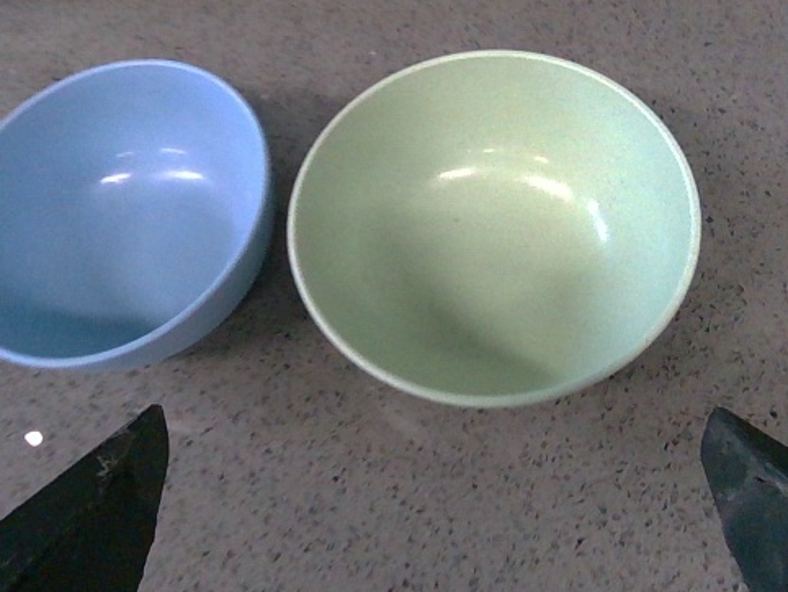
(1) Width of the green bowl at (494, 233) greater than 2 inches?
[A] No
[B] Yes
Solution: [B]
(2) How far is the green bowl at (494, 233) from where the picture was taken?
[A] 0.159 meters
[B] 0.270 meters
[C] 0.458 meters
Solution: [B]
